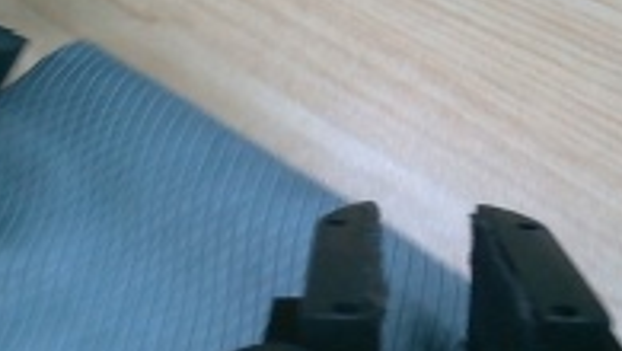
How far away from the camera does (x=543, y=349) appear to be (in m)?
0.07

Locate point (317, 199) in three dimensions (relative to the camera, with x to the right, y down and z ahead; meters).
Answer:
(0.002, 0.005, 0.144)

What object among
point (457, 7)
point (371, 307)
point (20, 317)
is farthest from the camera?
point (457, 7)

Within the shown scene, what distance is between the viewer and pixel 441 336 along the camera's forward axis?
10.6cm

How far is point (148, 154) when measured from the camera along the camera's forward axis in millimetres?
156

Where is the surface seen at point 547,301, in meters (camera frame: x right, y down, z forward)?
(0.025, 0.013, 0.071)

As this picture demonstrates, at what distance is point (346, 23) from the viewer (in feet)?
0.61

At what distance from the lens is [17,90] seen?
164mm

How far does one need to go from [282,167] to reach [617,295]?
74 mm

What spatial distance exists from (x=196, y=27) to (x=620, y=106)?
0.359 ft

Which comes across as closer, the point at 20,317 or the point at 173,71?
the point at 20,317

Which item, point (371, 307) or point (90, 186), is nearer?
point (371, 307)

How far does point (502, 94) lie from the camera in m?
0.17

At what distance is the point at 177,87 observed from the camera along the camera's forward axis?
0.585 feet

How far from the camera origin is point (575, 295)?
7.2 centimetres

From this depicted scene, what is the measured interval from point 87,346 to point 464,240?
7.8 centimetres

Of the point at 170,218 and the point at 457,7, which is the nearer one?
the point at 170,218

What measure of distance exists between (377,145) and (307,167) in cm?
1.7

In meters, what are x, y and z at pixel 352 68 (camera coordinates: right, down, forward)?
(0.011, -0.026, 0.175)

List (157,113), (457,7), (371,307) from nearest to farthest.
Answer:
(371,307) → (157,113) → (457,7)

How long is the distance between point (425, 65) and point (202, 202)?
6.6 centimetres

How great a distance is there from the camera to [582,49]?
6.72 inches
